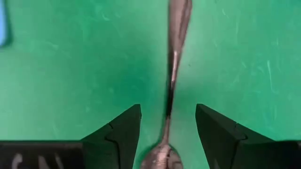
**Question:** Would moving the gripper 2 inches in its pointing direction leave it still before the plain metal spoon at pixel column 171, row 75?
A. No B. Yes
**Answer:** A

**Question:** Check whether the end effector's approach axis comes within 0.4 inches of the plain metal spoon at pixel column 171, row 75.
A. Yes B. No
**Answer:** B

